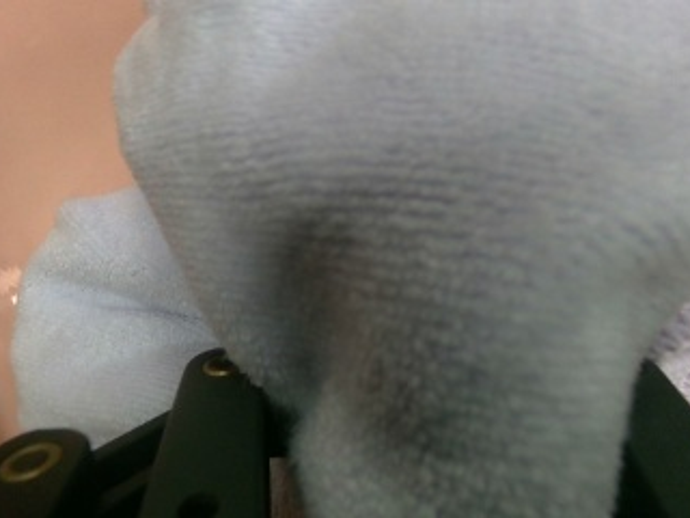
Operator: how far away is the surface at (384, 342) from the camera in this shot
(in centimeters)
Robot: 6.0
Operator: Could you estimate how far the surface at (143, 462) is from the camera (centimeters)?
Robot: 7.3
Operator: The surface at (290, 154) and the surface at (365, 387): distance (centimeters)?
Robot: 3.4
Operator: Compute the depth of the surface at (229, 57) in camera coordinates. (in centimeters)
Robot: 7.3
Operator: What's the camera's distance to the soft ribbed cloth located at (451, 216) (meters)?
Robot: 0.056
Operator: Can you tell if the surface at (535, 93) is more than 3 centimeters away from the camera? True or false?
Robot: True
